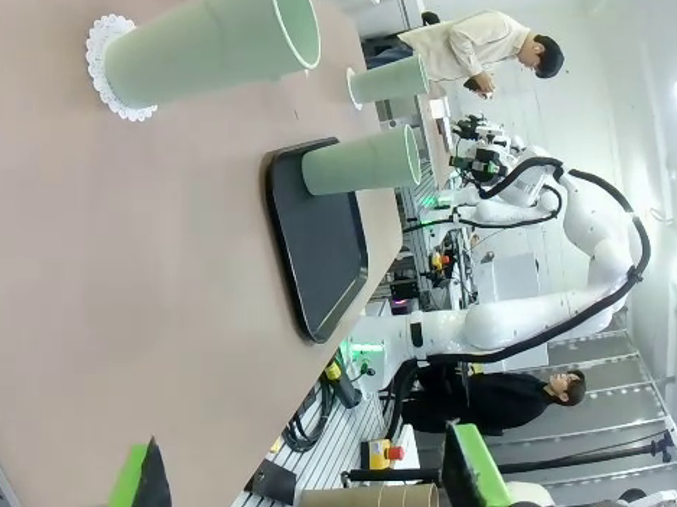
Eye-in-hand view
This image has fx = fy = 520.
the point at [670, 114] camera range (meters)	3.529
the point at [466, 351] range from camera (meters)	1.180
distance camera to the point at [299, 363] (meters)	0.653
